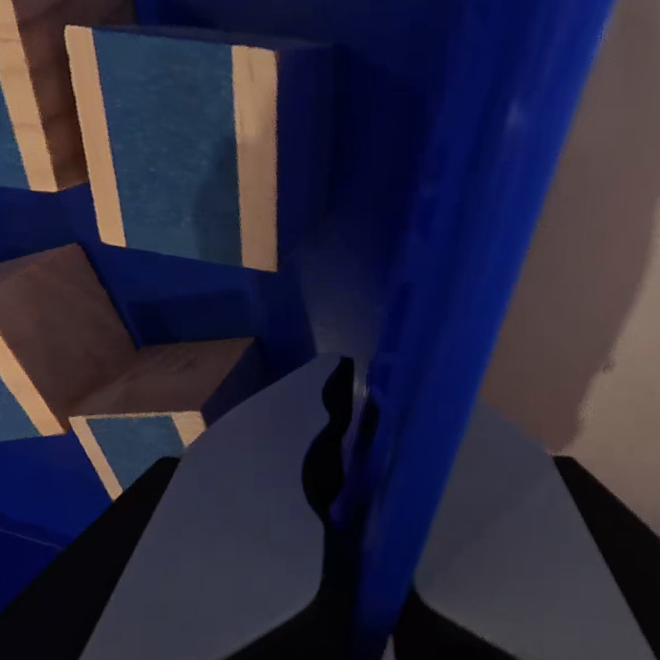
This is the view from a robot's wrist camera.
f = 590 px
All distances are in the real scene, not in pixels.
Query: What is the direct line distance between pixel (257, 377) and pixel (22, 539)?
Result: 6 inches
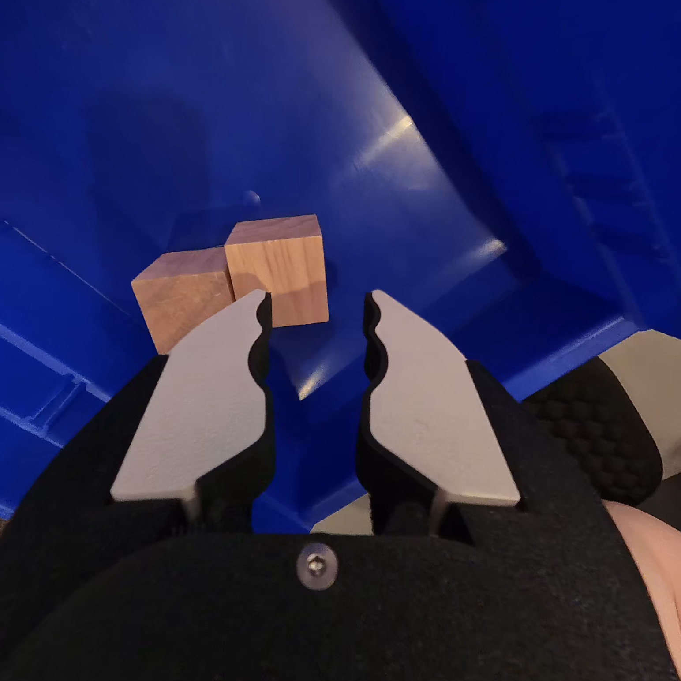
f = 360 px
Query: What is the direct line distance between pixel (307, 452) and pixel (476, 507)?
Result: 7 inches
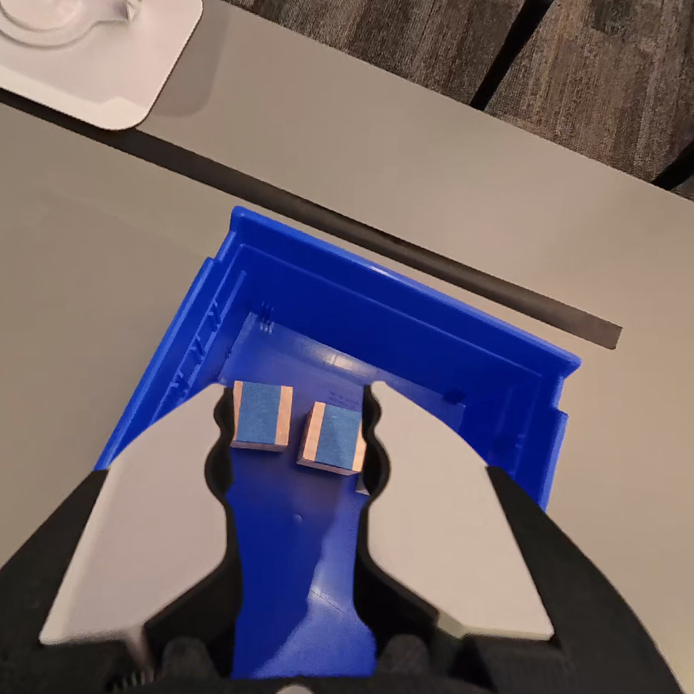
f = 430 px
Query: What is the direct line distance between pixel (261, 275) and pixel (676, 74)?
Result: 79 inches
